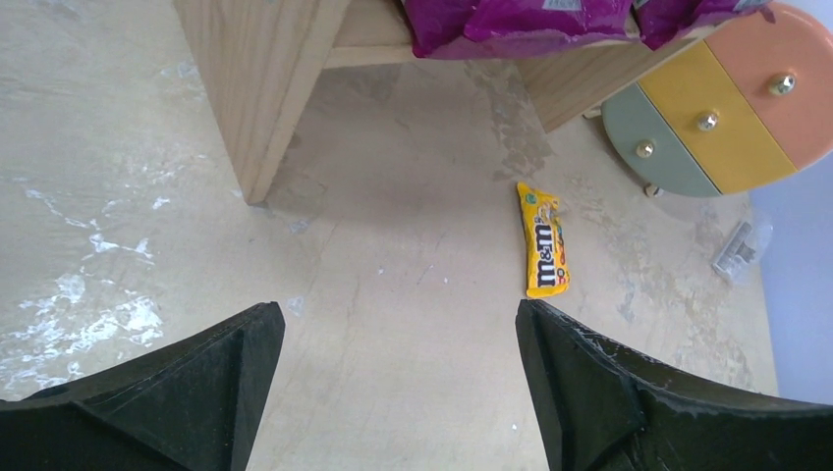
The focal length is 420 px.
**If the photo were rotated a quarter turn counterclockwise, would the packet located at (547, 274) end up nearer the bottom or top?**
top

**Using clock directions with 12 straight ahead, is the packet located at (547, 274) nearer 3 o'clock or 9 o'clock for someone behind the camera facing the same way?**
3 o'clock

